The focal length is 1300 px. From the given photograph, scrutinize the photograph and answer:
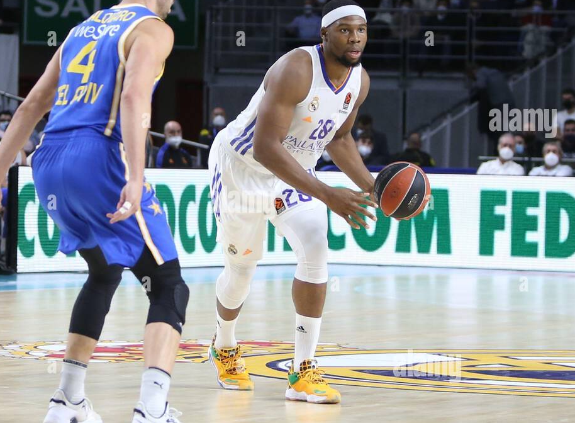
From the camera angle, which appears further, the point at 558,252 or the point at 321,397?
the point at 558,252

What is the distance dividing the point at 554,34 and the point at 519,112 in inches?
107

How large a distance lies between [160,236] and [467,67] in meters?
18.8

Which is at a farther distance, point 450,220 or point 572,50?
point 572,50

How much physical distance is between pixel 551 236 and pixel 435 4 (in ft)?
29.5

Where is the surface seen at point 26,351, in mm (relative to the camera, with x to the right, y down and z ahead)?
(-1834, 982, 9051)

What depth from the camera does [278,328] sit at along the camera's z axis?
10920 mm

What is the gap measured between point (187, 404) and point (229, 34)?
1912 cm

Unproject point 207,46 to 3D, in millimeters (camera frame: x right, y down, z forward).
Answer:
(-1532, -3141, 24827)

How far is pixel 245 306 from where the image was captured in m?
12.7

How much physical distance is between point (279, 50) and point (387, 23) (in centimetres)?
215

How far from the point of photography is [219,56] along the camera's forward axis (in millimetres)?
24989

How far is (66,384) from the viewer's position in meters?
5.87

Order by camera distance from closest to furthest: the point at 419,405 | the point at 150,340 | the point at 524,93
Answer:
the point at 150,340, the point at 419,405, the point at 524,93

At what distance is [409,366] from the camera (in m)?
8.64

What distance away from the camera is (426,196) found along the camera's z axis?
25.0 ft

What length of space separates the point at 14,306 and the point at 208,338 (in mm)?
2972

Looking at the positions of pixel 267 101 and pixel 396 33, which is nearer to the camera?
pixel 267 101

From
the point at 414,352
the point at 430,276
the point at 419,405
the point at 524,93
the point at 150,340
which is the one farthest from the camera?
the point at 524,93

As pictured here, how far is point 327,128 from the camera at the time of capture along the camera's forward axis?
769 centimetres

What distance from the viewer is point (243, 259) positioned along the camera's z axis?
7734 mm

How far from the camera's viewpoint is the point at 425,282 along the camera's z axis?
1642 cm

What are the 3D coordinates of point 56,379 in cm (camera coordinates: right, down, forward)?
(-139, 101, 775)
